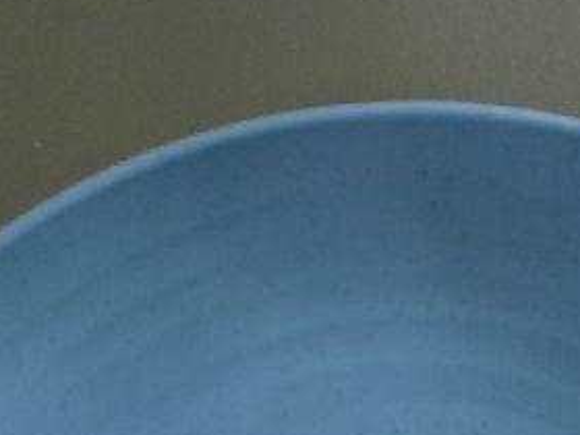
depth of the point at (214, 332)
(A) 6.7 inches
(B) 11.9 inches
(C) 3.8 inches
(A)

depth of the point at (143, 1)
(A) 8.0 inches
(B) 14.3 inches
(A)

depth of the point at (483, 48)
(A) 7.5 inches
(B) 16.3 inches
(A)

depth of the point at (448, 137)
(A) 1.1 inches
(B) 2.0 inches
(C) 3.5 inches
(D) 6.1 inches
(D)

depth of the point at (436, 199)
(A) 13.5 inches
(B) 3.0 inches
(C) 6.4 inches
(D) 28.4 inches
(C)

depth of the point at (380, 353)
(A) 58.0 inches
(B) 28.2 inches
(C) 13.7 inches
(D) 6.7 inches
(D)

